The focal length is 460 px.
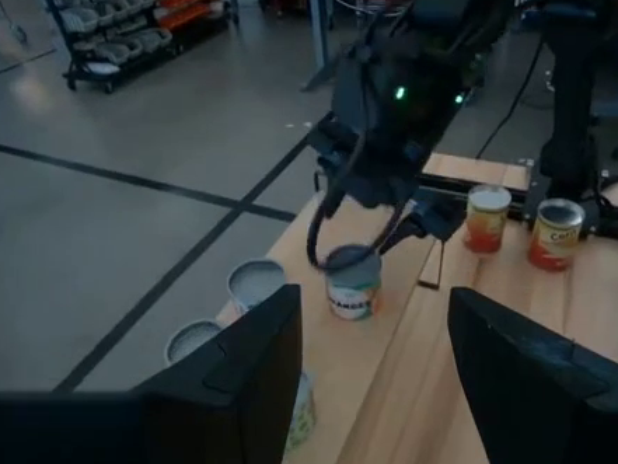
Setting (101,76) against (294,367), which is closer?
(294,367)

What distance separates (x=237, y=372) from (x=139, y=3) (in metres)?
4.825

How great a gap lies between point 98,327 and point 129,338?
0.168 metres

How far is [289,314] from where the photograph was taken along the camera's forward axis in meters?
0.088

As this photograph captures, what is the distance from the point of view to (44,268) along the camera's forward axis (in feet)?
7.448

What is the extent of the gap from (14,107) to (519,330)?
468.3 cm

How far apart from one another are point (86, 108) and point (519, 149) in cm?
328.2

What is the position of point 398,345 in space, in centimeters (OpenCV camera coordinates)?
(13.0, 16.3, 64.5)

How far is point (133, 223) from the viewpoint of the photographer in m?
2.484

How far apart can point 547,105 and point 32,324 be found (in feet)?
10.692

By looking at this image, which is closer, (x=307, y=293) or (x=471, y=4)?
(x=471, y=4)

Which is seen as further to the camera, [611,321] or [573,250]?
[573,250]

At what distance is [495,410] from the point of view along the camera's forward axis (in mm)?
81

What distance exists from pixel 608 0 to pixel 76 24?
417.5cm

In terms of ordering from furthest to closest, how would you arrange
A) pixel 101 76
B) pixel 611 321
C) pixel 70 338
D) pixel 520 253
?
pixel 101 76 > pixel 70 338 > pixel 520 253 > pixel 611 321

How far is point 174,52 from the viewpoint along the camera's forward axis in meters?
4.570

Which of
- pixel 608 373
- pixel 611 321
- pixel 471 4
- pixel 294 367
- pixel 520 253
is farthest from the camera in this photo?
pixel 520 253

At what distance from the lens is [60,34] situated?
3767 mm

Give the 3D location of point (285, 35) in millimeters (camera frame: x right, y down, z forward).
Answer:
(-242, -2049, 4759)

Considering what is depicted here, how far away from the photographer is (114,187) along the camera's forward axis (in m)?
2.798

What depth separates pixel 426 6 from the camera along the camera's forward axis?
1.171 ft

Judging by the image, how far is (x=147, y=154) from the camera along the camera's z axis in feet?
10.034

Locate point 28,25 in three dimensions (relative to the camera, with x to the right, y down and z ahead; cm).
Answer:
(-310.4, -229.0, 524.7)
